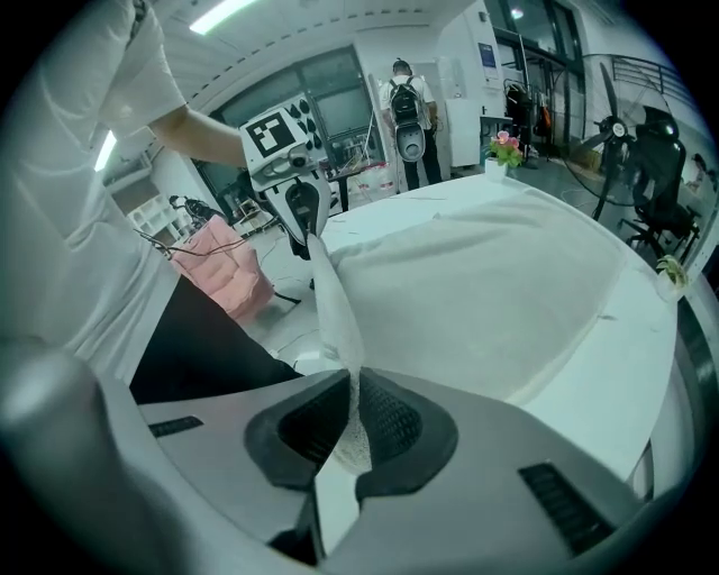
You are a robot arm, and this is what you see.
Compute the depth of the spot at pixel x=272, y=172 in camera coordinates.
20.3 cm

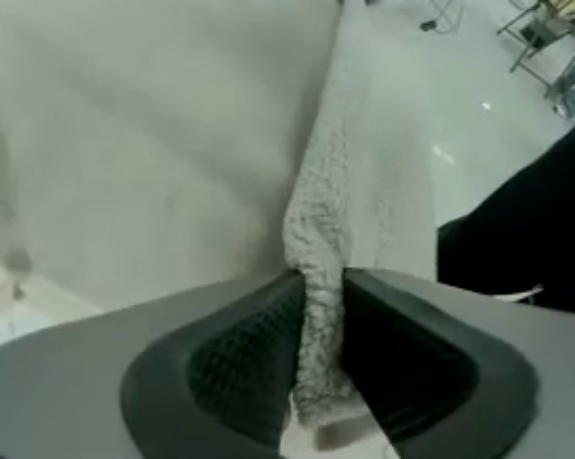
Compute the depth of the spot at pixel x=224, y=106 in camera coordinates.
16.6 cm

